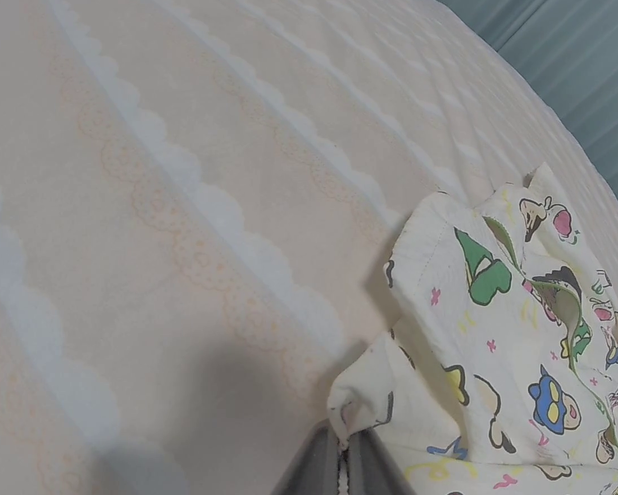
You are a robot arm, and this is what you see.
The spot at pixel (163, 300) sits 9.3 centimetres from the camera.
From where the picture was taken, the spot at pixel (464, 409) is about 8.8 centimetres away.
In camera coordinates, the spot at pixel (503, 478) has a depth of 8.1 centimetres.
